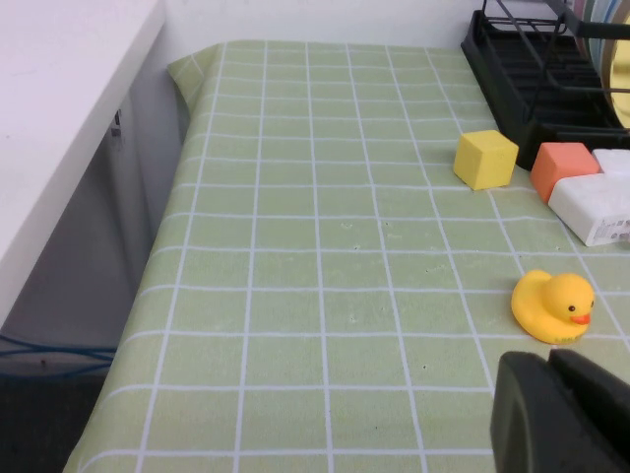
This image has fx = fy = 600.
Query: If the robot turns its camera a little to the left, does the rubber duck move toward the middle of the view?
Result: no
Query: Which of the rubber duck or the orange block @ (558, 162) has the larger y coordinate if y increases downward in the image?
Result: the rubber duck
